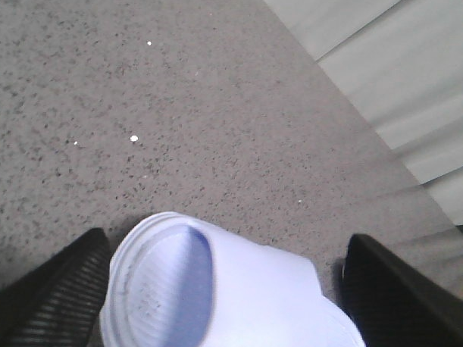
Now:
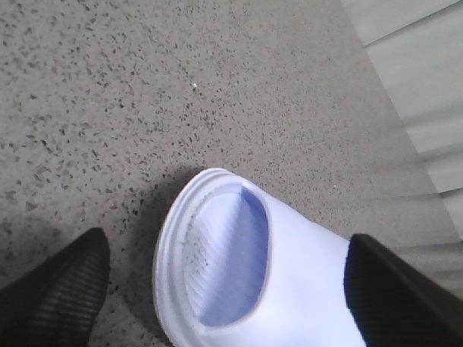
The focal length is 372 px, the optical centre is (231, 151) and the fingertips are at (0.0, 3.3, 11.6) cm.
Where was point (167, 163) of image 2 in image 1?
[113, 217]
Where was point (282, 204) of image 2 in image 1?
[229, 235]
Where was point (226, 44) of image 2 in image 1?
[164, 93]
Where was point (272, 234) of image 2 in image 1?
[216, 267]
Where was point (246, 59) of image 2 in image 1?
[187, 102]
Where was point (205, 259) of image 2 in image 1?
[157, 300]
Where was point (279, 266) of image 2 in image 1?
[224, 296]
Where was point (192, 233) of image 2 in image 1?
[133, 282]
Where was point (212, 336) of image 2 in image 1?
out of view
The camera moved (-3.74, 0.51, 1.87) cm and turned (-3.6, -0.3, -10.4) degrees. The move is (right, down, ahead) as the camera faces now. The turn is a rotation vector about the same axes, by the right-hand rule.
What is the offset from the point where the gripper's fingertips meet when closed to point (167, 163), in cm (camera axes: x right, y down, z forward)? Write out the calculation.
Match in image 1: (113, 217)
Lens distortion: small
Without the rotation = (113, 217) rotated by (3.6, 0.3, 10.4) degrees = (108, 171)
Disparity in x = 108 − 167 = -59 px
Pixels from centre = 108 − 231 = -123 px
Depth = (focal length × move right − pixels from centre × move ahead) ÷ disparity = (372 × (-3.74) − (-123) × 1.87) ÷ (-59) = (-1391.28 − (-230.01)) ÷ (-59) = -1161.27 ÷ (-59) = 19.7 cm
Right of the camera = (x − centre x) × depth ÷ focal length = (167 − 231) × 19.7 ÷ 372 = -3.4 cm
Down from the camera = (y − centre y) × depth ÷ focal length = (163 − 151) × 19.7 ÷ 372 = 0.6 cm
Offset = (right, down, depth) − fingertips = (-3.4, 0.6, 19.7) − (0.0, 3.3, 11.6) = (-3.4, -2.7, 8.1) cm
If I closed now, would that point be between the fingertips? no
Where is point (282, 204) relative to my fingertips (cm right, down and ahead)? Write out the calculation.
Match in image 1: (229, 235)
Lens distortion: small
Without the rotation = (229, 235) rotated by (3.6, 0.3, 10.4) degrees = (218, 209)
Disparity in x = 218 − 282 = -64 px
Pixels from centre = 218 − 231 = -13 px
Depth = (focal length × move right − pixels from centre × move ahead) ÷ disparity = (372 × (-3.74) − (-13) × 1.87) ÷ (-64) = (-1391.28 − (-24.31)) ÷ (-64) = -1366.97 ÷ (-64) = 21.4 cm
Right of the camera = (x − centre x) × depth ÷ focal length = (282 − 231) × 21.4 ÷ 372 = 2.9 cm
Down from the camera = (y − centre y) × depth ÷ focal length = (204 − 151) × 21.4 ÷ 372 = 3.0 cm
Offset = (right, down, depth) − fingertips = (2.9, 3.0, 21.4) − (0.0, 3.3, 11.6) = (2.9, -0.3, 9.8) cm
If I closed now, would that point be between the fingertips? no
